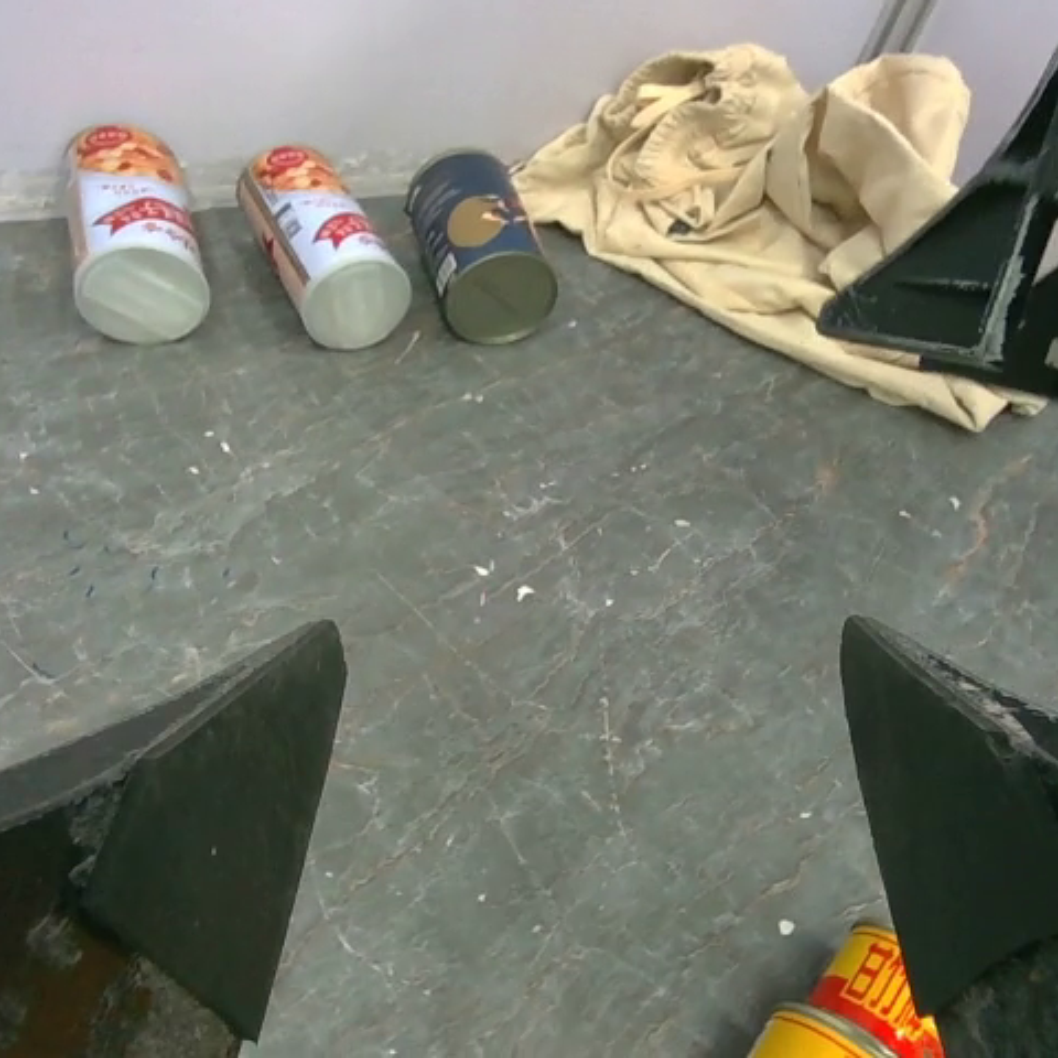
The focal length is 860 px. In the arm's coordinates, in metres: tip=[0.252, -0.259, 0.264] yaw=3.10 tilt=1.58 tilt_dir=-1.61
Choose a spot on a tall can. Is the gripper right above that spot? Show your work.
Tall can: at (139, 281)
Going straight down, the gripper lands at: (430, 976)
Gap right in the picture ≈ -0.199 m
Gap up in the picture ≈ 0.315 m
Picture right, in the arm's axes = (cos(yaw), sin(yaw)) = (cos(3.10), sin(3.10)) = (-0.999, 0.042)
Picture up, in the arm's axes = (-sin(yaw), cos(yaw)) = (-0.042, -0.999)
Move = gap right × picture right + gap up × picture up = -0.199 × (-0.999, 0.042) + 0.315 × (-0.042, -0.999) = (0.186, -0.323) m
New position = tip + move = (0.252, -0.259) + (0.186, -0.323) = (0.438, -0.582) m
Length of the move = √(0.186² + (-0.323)²) = 0.373 m
Lined up (within 0.02 m)? 0.373 ≥ 0.02, so no
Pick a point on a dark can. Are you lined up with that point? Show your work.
Dark can: at (488, 270)
Going straight down, the gripper lands at: (430, 976)
Gap right in the picture ≈ -0.018 m (measured in the arm's xy plane; from this camera angle, the point appears right of the landing spot)
Gap up in the picture ≈ 0.367 m
Picture right, in the arm's axes = (cos(yaw), sin(yaw)) = (cos(3.10), sin(3.10)) = (-0.999, 0.042)
Picture up, in the arm's axes = (-sin(yaw), cos(yaw)) = (-0.042, -0.999)
Move = gap right × picture right + gap up × picture up = -0.018 × (-0.999, 0.042) + 0.367 × (-0.042, -0.999) = (0.003, -0.367) m
New position = tip + move = (0.252, -0.259) + (0.003, -0.367) = (0.255, -0.626) m
Length of the move = √(0.003² + (-0.367)²) = 0.367 m
Lined up (within 0.02 m)? 0.367 ≥ 0.02, so no
